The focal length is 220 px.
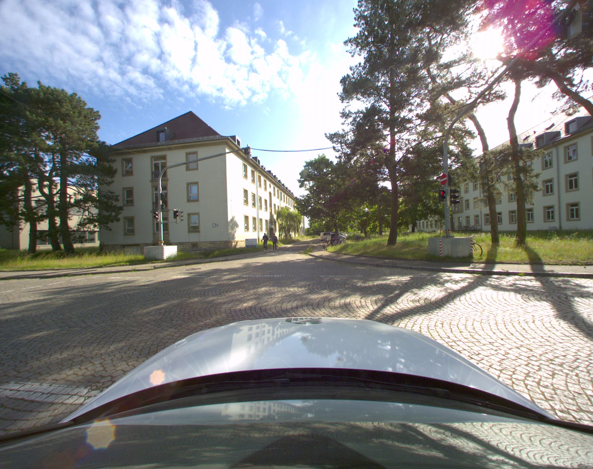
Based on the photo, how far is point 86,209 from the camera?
67.2ft

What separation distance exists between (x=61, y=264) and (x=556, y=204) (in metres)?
50.0

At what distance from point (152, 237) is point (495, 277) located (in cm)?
3003

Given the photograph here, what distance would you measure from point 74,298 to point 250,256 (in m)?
12.5

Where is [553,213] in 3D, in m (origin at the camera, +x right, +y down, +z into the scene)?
(33.05, -2.57, 28.99)

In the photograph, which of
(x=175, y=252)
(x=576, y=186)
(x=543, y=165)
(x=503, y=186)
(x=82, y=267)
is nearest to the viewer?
(x=503, y=186)

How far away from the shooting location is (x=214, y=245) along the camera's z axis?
24616 millimetres

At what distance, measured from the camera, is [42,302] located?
5581 mm

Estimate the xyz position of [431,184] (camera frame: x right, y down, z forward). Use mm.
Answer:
(10944, -3981, 18528)

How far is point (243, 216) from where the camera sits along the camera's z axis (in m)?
28.5

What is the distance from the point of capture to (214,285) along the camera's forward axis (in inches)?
270

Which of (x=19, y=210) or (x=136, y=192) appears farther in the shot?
(x=136, y=192)

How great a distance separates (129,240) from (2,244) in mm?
19304

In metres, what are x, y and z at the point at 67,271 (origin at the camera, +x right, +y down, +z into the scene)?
(-12.71, 2.04, 12.08)

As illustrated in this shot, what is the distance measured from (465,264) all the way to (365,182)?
7713 mm

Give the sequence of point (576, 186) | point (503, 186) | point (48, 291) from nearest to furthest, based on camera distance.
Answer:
point (48, 291)
point (503, 186)
point (576, 186)

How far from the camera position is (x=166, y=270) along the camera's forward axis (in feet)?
37.9

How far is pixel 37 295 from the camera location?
6.36 meters

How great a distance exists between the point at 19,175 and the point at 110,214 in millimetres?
6962

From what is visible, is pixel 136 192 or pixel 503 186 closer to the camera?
pixel 503 186

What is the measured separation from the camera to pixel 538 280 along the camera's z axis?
6.39m

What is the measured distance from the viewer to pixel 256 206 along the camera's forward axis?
33.4 m

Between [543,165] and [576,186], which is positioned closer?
[576,186]
